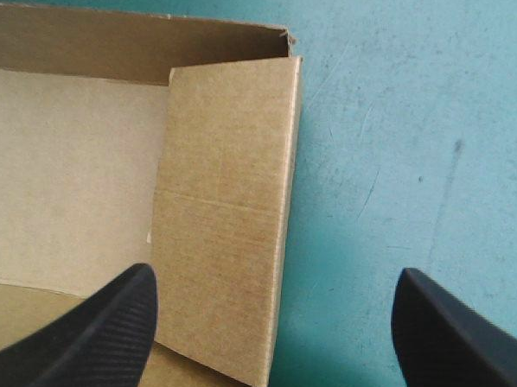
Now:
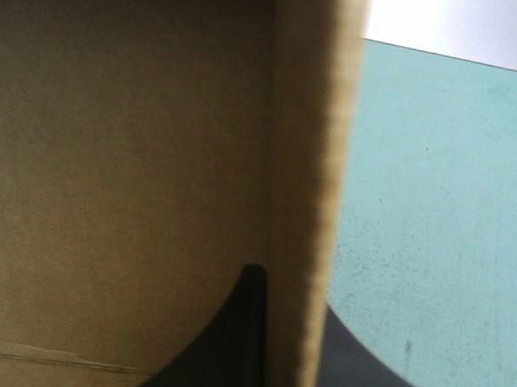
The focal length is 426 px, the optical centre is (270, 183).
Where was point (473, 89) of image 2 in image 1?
out of view
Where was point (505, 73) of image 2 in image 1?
out of view
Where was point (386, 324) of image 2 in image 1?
[432, 122]
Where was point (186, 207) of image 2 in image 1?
out of view
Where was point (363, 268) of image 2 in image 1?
[408, 56]
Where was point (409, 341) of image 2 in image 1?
[460, 140]
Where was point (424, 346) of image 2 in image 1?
[480, 146]
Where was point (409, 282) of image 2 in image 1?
[468, 72]
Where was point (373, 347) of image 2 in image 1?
[413, 148]
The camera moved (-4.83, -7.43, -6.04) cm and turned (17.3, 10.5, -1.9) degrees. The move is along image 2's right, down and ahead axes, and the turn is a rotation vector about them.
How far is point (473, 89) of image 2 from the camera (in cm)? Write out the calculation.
Match in image 1: out of view, so can't triangulate
Depth by eye ≈ 52.7 cm
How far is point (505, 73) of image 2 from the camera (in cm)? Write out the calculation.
Match in image 1: out of view, so can't triangulate
Depth by eye ≈ 54.3 cm
